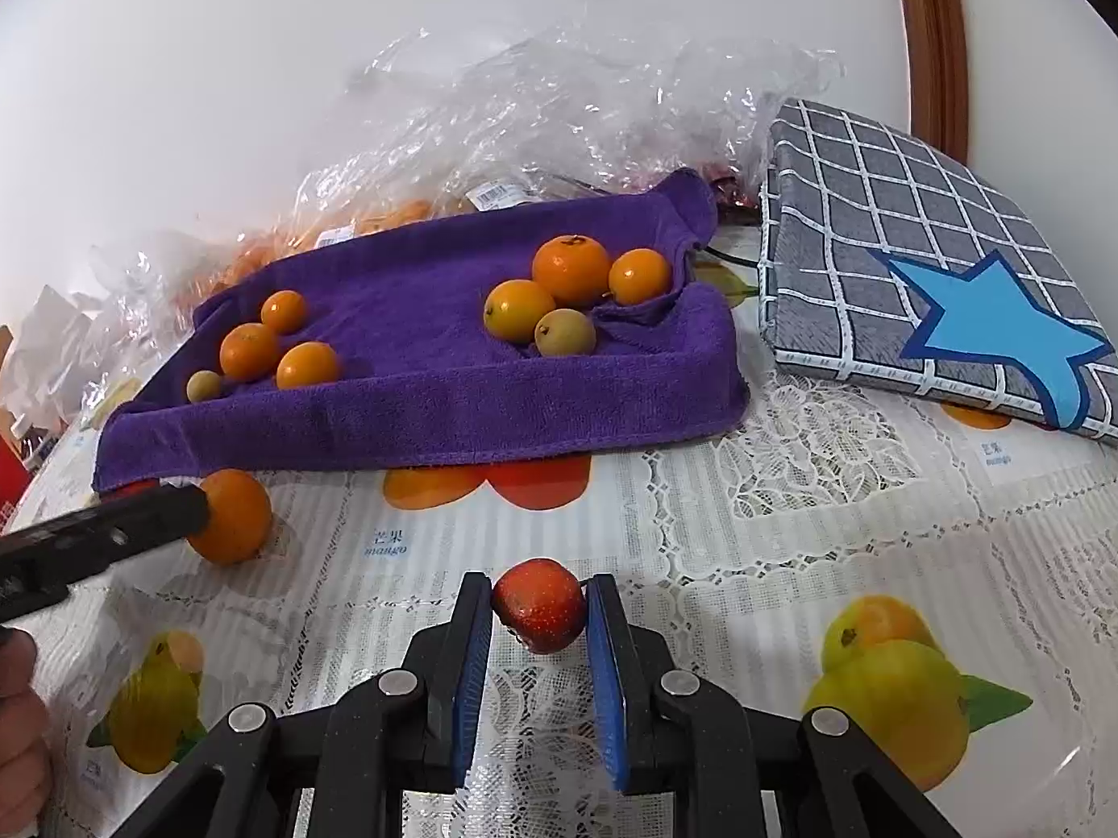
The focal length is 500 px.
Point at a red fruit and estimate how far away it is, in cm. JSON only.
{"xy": [539, 613], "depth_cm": 11.0}
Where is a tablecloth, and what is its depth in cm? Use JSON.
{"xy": [810, 525], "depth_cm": 14.5}
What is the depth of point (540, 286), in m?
0.230
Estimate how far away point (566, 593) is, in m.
0.113
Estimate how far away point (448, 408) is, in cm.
18.0
